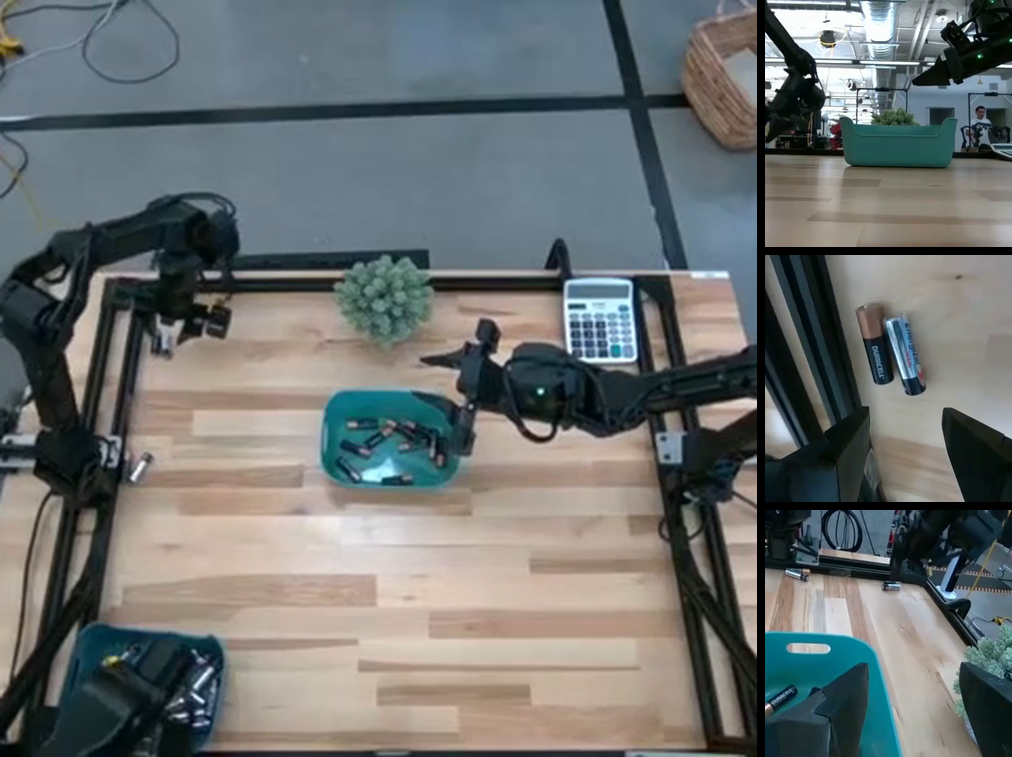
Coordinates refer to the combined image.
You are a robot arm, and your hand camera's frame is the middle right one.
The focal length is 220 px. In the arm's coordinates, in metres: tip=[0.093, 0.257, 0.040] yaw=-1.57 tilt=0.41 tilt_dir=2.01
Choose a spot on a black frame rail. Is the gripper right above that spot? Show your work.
Black frame rail: pixel (814, 358)
Going straight down, the gripper lands at: (923, 388)
Offset right in the image ~ -0.076 m
Offset up in the image ~ 0.009 m
Image right, in the arm's axes = (cos(yaw), sin(yaw)) = (cos(-1.57), sin(-1.57)) = (0.001, -1.000)
Image up, in the arm's axes = (-sin(yaw), cos(yaw)) = (1.000, 0.001)
Move = offset right * image right + offset up * image up = -0.076 * (0.001, -1.000) + 0.009 * (1.000, 0.001) = (0.009, 0.076) m
Goal = tip + move = (0.093, 0.257) + (0.009, 0.076) = (0.102, 0.333) m
Distance to move = sqrt(0.009**2 + 0.076**2) = 0.077 m
Lined up (within 0.02 m)? 0.077 >= 0.02, so no
